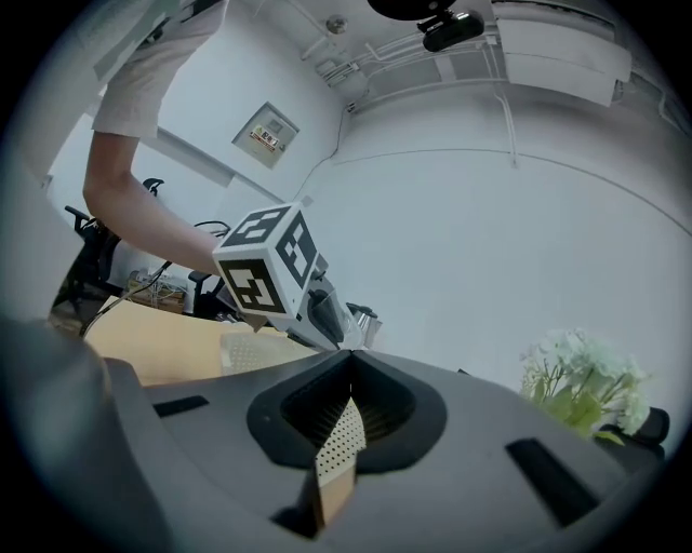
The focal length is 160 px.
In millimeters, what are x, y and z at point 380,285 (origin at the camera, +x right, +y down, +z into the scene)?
(183, 75, 891)

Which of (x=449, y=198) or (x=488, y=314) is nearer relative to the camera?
(x=488, y=314)

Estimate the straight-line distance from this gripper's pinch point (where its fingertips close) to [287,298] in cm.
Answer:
5.7

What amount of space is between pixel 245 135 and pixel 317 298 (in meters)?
1.716

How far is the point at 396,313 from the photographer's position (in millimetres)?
792

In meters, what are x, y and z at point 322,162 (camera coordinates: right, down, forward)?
(-0.267, -1.205, 1.583)

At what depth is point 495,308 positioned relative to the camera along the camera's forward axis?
52.9cm

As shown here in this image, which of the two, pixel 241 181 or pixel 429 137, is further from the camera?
pixel 241 181

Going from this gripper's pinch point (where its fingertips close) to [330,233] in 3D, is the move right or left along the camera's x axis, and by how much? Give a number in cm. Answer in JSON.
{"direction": "left", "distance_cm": 12.6}

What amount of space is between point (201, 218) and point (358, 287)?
1434mm

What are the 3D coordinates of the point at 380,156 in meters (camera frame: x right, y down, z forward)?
(0.277, -0.978, 1.188)

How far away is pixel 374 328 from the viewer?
62.8 cm

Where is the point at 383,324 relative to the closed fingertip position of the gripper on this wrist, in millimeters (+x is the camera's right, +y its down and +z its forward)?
(194, 219, 704)

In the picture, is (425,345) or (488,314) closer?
(488,314)

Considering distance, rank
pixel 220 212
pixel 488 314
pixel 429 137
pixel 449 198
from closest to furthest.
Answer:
pixel 488 314 → pixel 449 198 → pixel 429 137 → pixel 220 212

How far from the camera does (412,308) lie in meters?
0.750

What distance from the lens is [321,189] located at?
1.548m

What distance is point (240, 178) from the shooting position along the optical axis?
1.189 m

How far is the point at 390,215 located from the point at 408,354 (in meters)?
0.799

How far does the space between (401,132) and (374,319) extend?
4.990 ft

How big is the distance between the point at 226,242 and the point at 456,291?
80.4 centimetres

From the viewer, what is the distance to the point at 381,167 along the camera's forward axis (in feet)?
3.744

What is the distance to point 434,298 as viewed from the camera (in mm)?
702

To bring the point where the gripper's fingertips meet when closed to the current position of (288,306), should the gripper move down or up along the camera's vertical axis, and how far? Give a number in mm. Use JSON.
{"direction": "up", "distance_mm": 24}

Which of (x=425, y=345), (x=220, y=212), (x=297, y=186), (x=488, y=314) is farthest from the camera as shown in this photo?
(x=297, y=186)

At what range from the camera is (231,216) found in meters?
1.251

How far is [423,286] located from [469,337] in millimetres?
311
